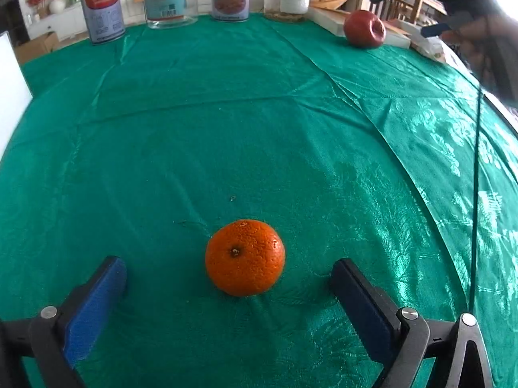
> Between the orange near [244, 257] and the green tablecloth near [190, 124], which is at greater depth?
green tablecloth
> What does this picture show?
A gripper is positioned over a green-covered table with an orange citrus fruit between its fingers and a red apple and some containers in the background.
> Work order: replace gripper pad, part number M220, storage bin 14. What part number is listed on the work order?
The part number listed is M220.
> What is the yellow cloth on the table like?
The cloth is green, not yellow, and it looks creased and shiny.
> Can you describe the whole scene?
A small orange citrus fruit sits on a creased green tablecloth, with the two dark fingers of a gripper on either side of it. Farther back are a red apple and several jars or containers along the far edge of the table. Part of a hand holding a dark object shows at the upper right.
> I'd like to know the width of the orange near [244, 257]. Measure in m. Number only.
0.033
